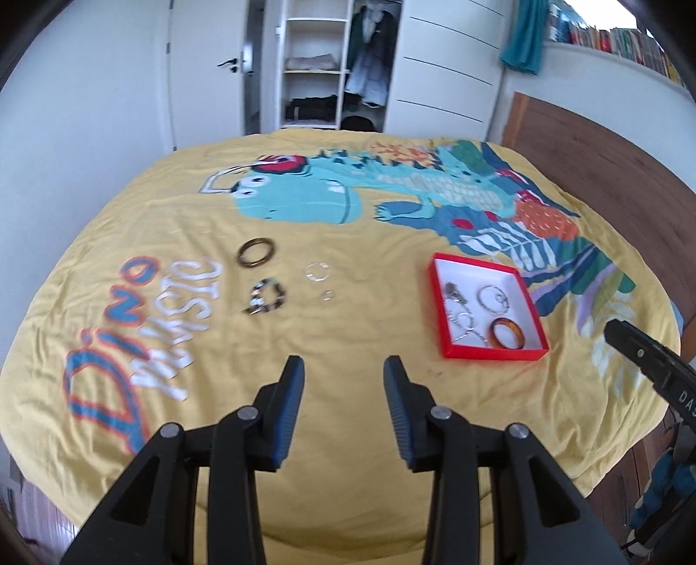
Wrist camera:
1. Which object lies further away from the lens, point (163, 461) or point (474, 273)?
point (474, 273)
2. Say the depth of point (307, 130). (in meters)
roughly 1.068 m
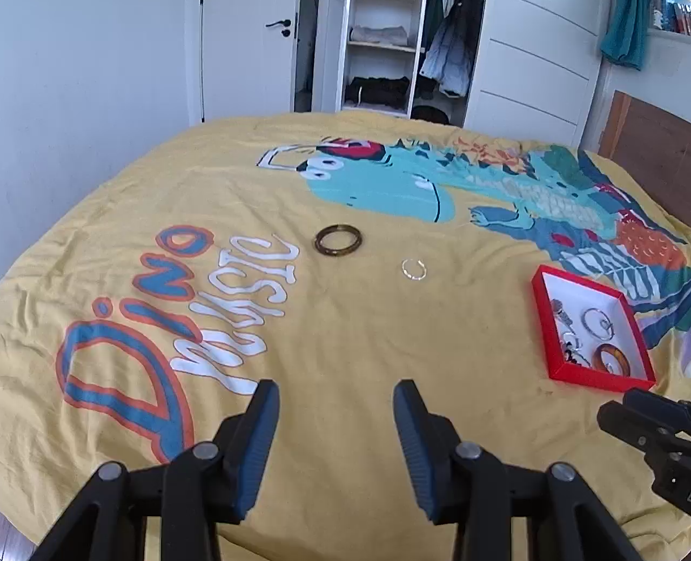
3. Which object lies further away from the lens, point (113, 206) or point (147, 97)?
point (147, 97)
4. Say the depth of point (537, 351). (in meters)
roughly 0.392 m
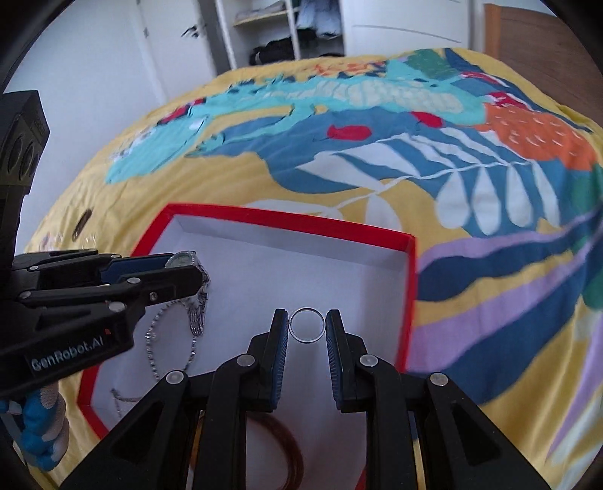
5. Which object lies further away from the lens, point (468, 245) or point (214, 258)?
point (214, 258)
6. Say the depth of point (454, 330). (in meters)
roughly 0.122 m
